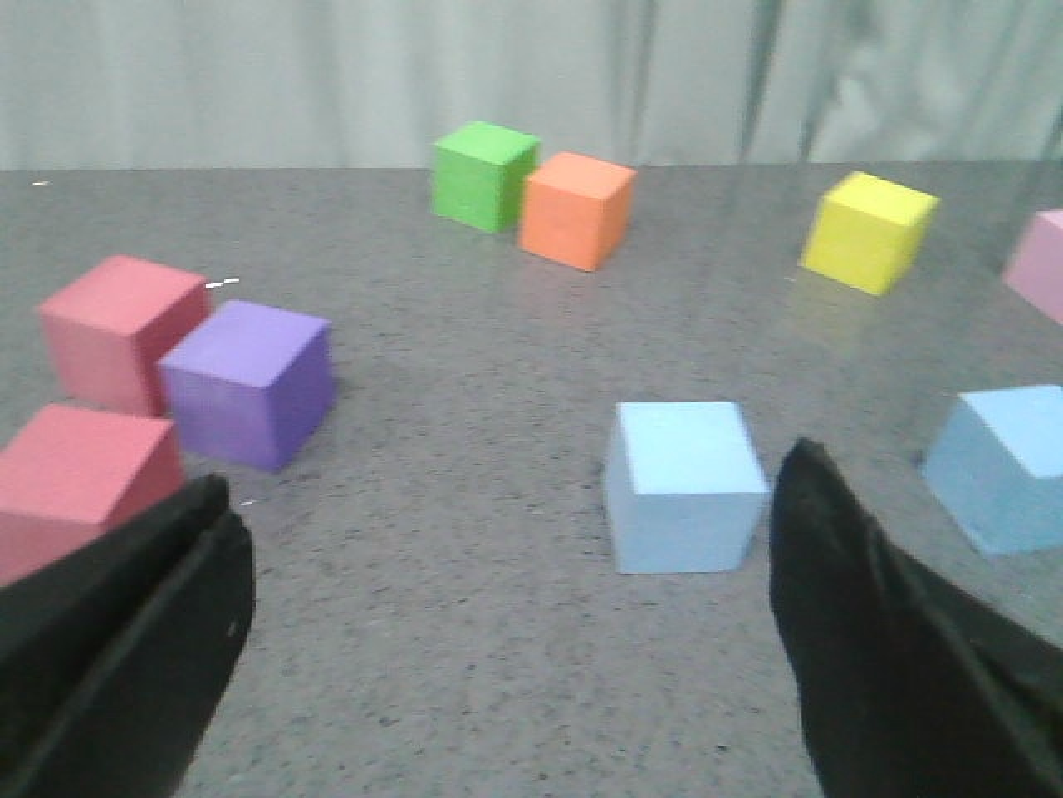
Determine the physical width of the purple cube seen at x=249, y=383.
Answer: roughly 9.5 cm
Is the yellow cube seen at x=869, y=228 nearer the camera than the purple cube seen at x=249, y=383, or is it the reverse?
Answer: the purple cube
